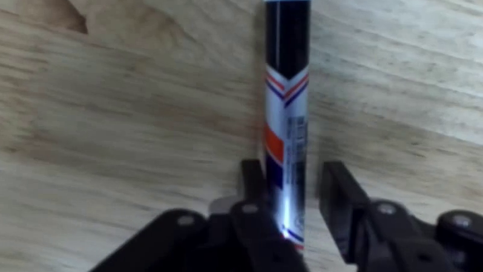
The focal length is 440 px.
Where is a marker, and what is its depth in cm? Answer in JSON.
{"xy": [286, 0], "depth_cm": 14.9}
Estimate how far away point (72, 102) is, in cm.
16.8
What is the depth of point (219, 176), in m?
0.178
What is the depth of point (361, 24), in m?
0.166
